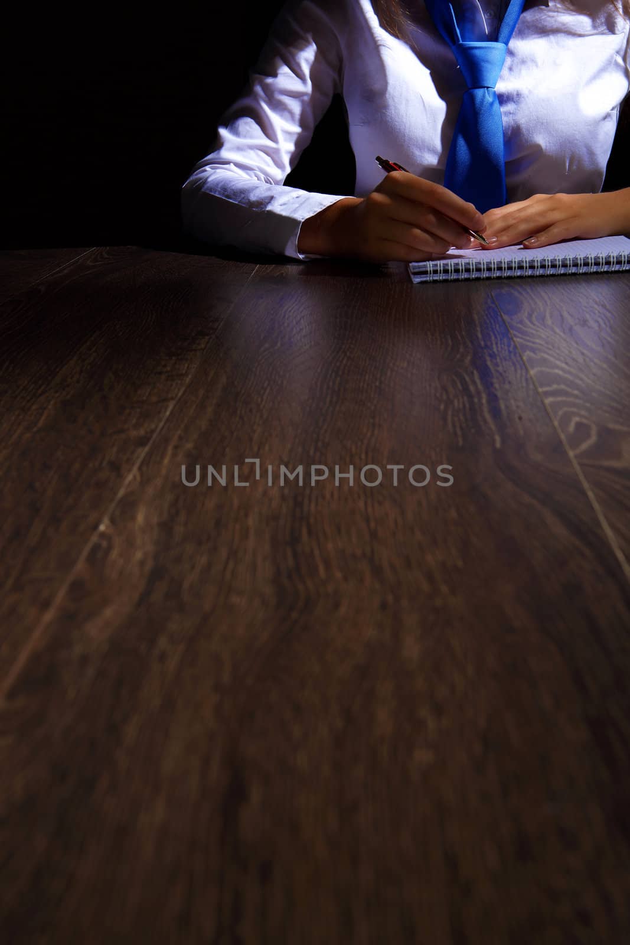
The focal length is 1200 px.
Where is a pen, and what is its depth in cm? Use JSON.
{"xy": [401, 168], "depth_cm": 102.1}
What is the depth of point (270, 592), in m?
0.589
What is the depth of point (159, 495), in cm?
65.6
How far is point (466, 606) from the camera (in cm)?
57.9
